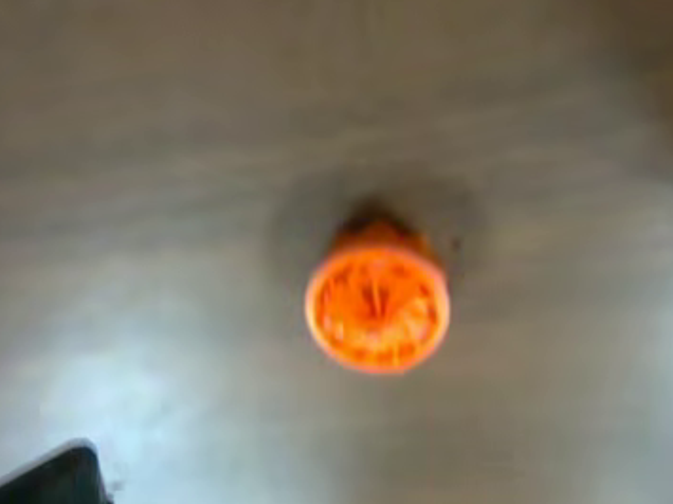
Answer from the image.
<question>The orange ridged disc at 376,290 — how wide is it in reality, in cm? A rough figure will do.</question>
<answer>5 cm</answer>
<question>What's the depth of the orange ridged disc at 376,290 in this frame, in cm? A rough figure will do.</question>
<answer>22 cm</answer>
